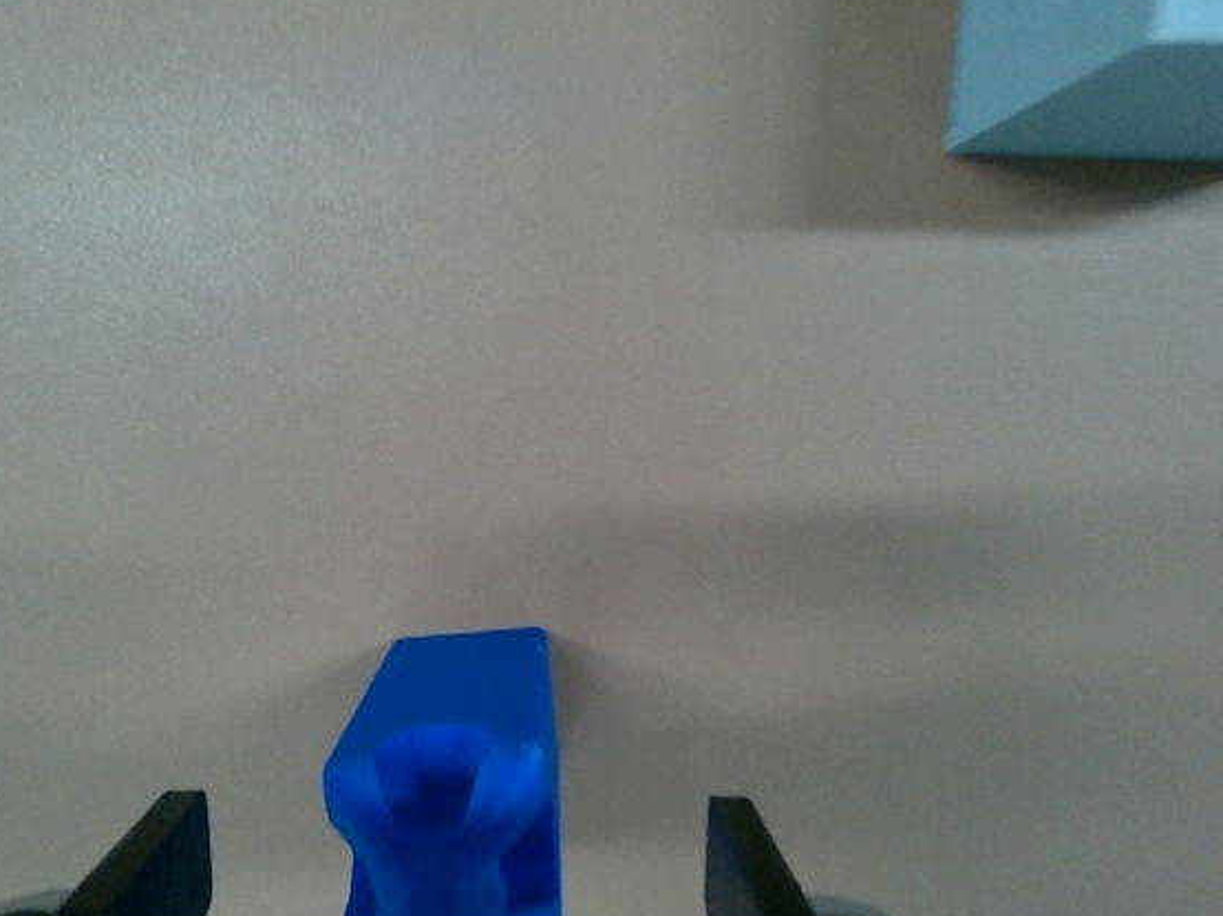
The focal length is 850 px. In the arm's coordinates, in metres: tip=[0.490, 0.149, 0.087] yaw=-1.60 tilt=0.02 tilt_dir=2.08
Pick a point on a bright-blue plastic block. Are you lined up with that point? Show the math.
Bright-blue plastic block: at (440, 771)
Where the gripper would land: (482, 741)
Gap right in the image: about -0.009 m
Gap up in the image: about -0.005 m
Image right, in the arm's axes = (cos(yaw), sin(yaw)) = (cos(-1.60), sin(-1.60)) = (-0.029, -1.000)
Image up, in the arm's axes = (-sin(yaw), cos(yaw)) = (1.000, -0.029)
Move = gap right * image right + gap up * image up = -0.009 * (-0.029, -1.000) + (-0.005) * (1.000, -0.029) = (-0.005, 0.009) m
Goal = tip + move = (0.490, 0.149) + (-0.005, 0.009) = (0.485, 0.158) m
Length of the move = sqrt((-0.005)^2 + 0.009^2) = 0.010 m
Lined up (within 0.02 m)? 0.010 < 0.02, so yes
